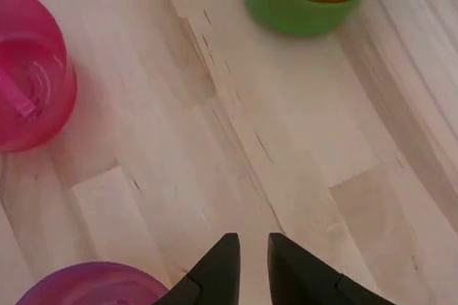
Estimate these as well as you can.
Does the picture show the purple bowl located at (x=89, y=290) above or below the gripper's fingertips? below
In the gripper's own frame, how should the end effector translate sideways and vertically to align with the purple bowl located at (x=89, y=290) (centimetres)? left by 10.9 cm and down by 9.7 cm
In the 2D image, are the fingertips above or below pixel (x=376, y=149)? below
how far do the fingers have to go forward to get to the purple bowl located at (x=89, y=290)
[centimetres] 10.3 cm
